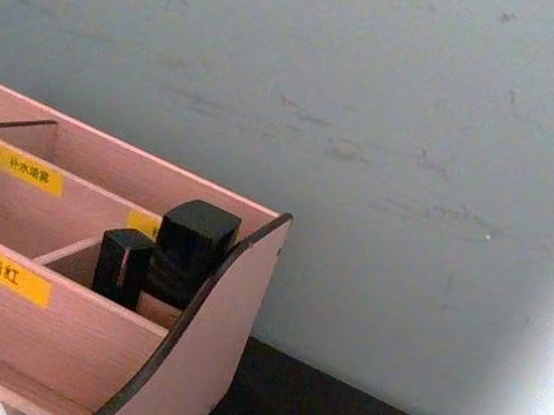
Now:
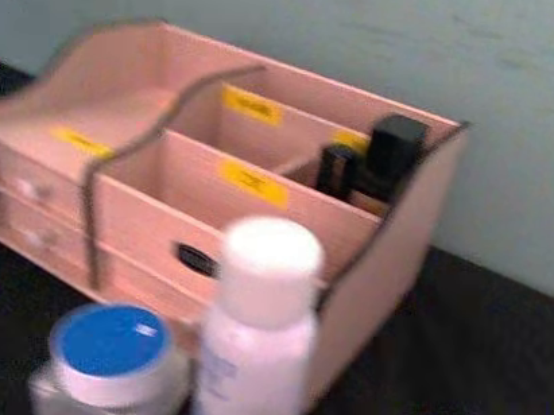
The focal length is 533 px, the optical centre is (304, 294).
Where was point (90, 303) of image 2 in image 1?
out of view
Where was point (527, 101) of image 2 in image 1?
[356, 195]
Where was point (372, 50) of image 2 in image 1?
[195, 121]
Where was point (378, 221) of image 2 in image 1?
[162, 335]
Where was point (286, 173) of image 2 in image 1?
[55, 261]
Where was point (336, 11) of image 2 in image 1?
[156, 72]
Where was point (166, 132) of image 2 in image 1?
out of view
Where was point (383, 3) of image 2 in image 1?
[208, 72]
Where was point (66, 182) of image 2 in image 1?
out of view
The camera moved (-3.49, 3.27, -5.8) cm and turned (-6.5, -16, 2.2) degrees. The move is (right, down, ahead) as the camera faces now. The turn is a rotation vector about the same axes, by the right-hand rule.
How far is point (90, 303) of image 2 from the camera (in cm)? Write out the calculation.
In image 1: out of view, so can't triangulate
Estimated depth ≈ 35.6 cm
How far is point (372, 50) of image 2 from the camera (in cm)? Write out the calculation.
In image 1: (195, 121)
Lens distortion: small
Without the rotation = (195, 121) rotated by (6.5, 16, -2.2) degrees = (336, 57)
Shift in x = 336 - 372 = -36 px
Pixels from centre = 336 - 304 = 32 px
Depth = (focal length · move right - pixels from centre · move ahead) / shift = (533 · (-3.49) - 32 · (-5.8)) / (-36) = (-1860.17 - (-185.6)) / (-36) = -1674.57 / (-36) = 46.5 cm
